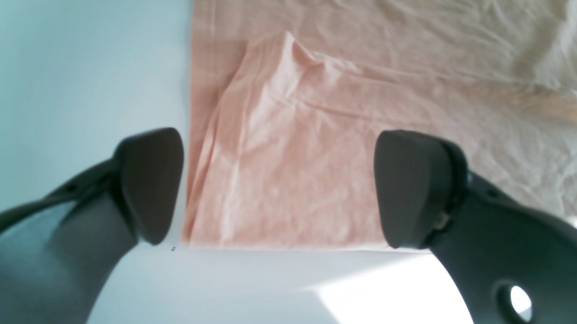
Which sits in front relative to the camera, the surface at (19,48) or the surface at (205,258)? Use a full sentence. Checking the surface at (19,48) against the surface at (205,258), the one with less depth is the surface at (205,258).
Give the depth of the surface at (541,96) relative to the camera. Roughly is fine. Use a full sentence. The surface at (541,96) lies at roughly 252 mm from the camera.
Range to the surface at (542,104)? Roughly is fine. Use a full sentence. The estimated depth of the surface at (542,104) from the camera is 250 mm.
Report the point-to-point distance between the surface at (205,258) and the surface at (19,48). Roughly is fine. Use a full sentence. In the real scene, the surface at (205,258) and the surface at (19,48) are separated by 250 mm, point to point.
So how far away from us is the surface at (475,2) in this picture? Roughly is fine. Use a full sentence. From the look of it, the surface at (475,2) is 282 mm from the camera.
